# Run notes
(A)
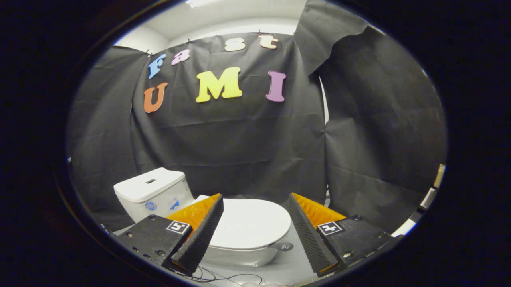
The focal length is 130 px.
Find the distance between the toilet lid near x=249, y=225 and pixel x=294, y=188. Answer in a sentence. Between the toilet lid near x=249, y=225 and pixel x=294, y=188, the distance is 31.1 in.
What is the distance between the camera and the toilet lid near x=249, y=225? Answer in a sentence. The toilet lid near x=249, y=225 is at a depth of 14.3 in.
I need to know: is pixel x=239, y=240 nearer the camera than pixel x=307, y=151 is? yes
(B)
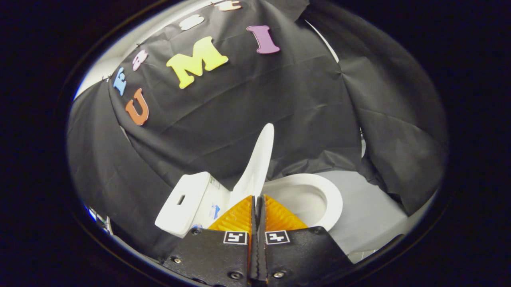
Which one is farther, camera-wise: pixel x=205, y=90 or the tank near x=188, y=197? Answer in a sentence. Of pixel x=205, y=90 and the tank near x=188, y=197, the one with the larger depth is pixel x=205, y=90.
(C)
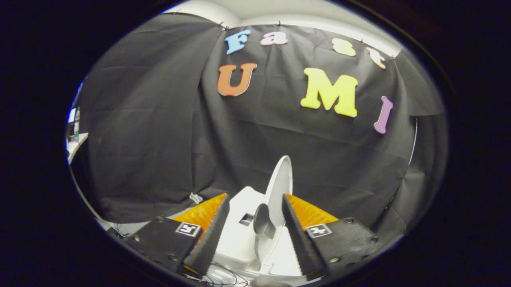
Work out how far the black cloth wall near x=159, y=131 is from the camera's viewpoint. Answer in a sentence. Looking through the camera, the black cloth wall near x=159, y=131 is about 29.4 in away.
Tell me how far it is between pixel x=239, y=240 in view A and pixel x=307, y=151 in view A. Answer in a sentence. The estimated distance from pixel x=307, y=151 in view A to pixel x=239, y=240 in view A is 34.5 in.
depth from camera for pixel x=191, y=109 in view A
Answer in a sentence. The distance from the camera to pixel x=191, y=109 in view A comes out to 37.2 in.
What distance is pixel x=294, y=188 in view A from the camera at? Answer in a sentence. The distance from the camera to pixel x=294, y=188 in view A comes out to 41.9 in.
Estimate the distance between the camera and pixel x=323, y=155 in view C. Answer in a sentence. The depth of pixel x=323, y=155 in view C is 32.2 in.
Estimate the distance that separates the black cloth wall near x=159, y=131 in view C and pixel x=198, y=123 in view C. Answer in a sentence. The estimated distance from pixel x=198, y=123 in view C to the black cloth wall near x=159, y=131 in view C is 14.8 in.
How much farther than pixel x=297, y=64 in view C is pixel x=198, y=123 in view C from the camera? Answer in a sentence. Subtracting the depth of pixel x=297, y=64 in view C from that of pixel x=198, y=123 in view C gives 12.8 in.
